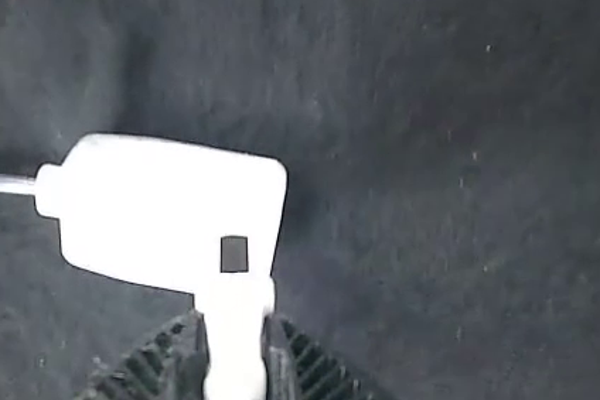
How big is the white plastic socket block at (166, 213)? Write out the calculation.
Real size: about 5.7 cm
Edge pixels: (36, 190), (277, 234)
Apparent size = sqrt((277 - 36)^2 + (234 - 190)^2) = 245 px
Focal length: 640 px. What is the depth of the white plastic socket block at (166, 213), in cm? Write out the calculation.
Depth = focal length * real size / apparent size = 640 * 5.7 / 245 = 14.9 cm
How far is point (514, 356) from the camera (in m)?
0.185
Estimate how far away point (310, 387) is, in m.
0.108
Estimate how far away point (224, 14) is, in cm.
13.3
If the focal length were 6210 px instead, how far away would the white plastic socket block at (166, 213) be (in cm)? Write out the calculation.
Depth = focal length * real size / apparent size = 6210 * 5.7 / 245 = 144.5 cm
